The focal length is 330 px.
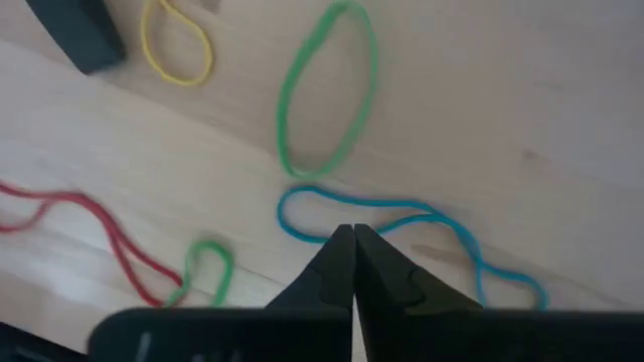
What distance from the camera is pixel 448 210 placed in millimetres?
152

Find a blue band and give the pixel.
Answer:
[418, 217]

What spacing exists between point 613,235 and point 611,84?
0.069 meters

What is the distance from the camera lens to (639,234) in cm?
14.5

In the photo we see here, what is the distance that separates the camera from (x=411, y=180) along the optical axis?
149 millimetres

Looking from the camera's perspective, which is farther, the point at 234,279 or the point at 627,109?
the point at 234,279

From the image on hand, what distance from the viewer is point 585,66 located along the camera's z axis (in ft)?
0.407

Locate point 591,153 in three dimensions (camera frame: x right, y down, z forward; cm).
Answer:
(11.3, -1.1, 13.5)

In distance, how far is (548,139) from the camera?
0.443ft

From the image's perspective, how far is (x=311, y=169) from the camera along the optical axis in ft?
0.498

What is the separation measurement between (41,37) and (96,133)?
45mm

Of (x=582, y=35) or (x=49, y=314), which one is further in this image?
(x=49, y=314)

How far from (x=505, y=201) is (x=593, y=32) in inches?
2.82

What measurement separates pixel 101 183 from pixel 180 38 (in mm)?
88

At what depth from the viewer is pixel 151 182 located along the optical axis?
0.540ft

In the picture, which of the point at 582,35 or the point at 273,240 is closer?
the point at 582,35

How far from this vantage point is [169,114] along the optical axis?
151mm

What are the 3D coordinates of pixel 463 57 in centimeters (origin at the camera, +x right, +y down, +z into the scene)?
(5.6, -4.8, 12.8)
